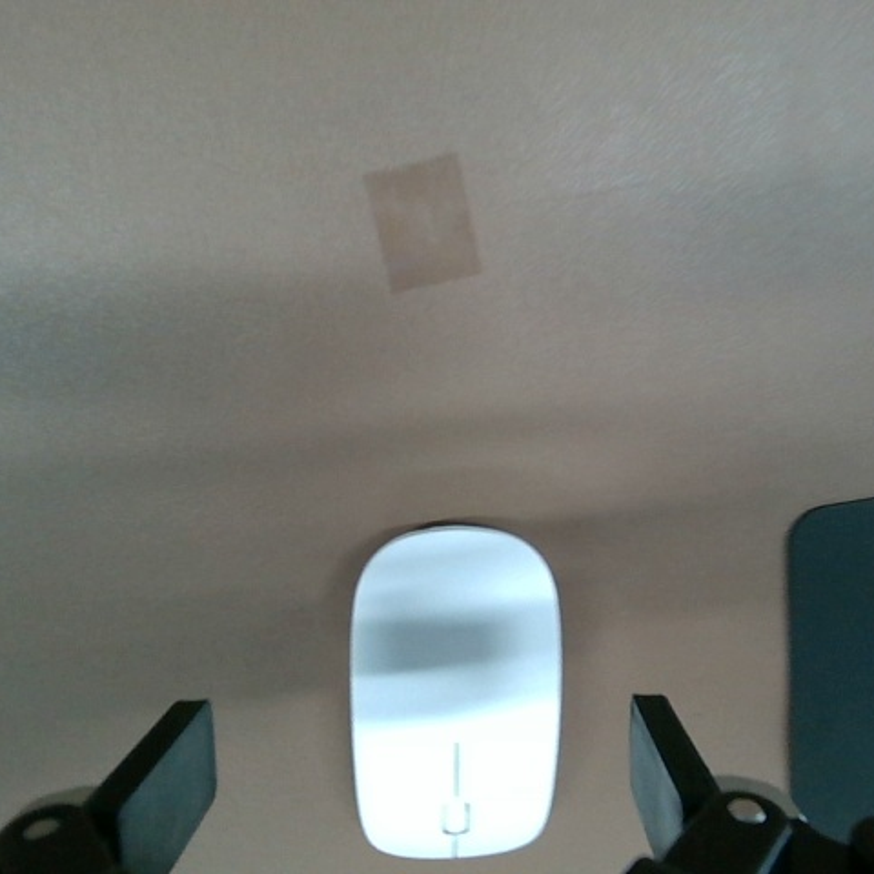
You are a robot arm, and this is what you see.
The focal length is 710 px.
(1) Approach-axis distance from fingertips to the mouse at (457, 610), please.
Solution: 35 mm
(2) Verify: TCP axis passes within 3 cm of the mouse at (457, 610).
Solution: yes
